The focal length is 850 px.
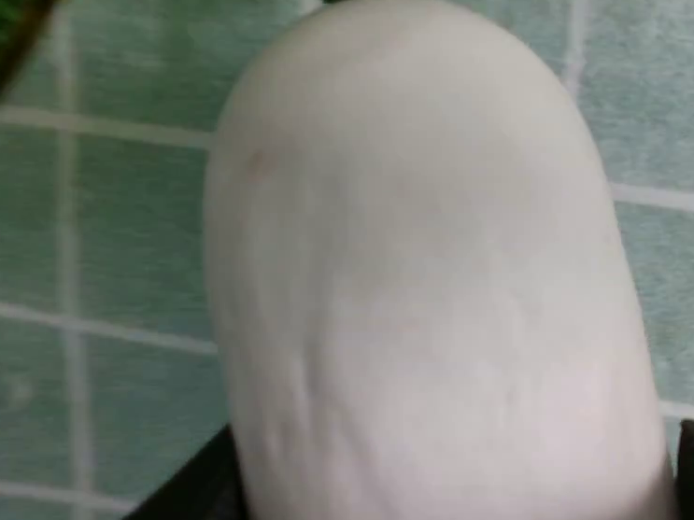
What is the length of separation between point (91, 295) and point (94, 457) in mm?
35

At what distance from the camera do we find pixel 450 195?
3.46 inches

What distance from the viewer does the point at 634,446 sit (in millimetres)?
90

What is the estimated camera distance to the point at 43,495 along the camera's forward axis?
0.187 metres

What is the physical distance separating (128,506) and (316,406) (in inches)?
4.38

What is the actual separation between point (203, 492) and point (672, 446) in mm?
97

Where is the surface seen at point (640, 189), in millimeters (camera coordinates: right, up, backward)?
(53, 13, -148)

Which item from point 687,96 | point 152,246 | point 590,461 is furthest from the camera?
point 152,246

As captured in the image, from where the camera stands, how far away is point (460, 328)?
0.282 ft

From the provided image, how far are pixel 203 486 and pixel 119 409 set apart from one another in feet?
0.283

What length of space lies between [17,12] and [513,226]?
0.116 m

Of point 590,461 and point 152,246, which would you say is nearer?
point 590,461

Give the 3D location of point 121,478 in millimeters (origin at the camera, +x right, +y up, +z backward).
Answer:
(-46, -45, -182)

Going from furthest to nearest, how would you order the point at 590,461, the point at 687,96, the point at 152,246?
the point at 152,246 > the point at 687,96 > the point at 590,461

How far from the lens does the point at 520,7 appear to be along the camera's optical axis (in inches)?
5.78

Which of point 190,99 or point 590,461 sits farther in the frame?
point 190,99

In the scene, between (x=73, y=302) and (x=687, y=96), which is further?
(x=73, y=302)

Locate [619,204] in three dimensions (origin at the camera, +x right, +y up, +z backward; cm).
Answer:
(5.0, 1.0, -15.0)

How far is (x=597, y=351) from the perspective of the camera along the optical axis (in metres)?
0.088

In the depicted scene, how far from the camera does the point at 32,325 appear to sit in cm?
18.0

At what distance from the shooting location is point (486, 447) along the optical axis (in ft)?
0.278

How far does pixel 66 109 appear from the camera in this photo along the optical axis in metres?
0.168

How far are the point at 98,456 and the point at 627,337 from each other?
12.6 centimetres
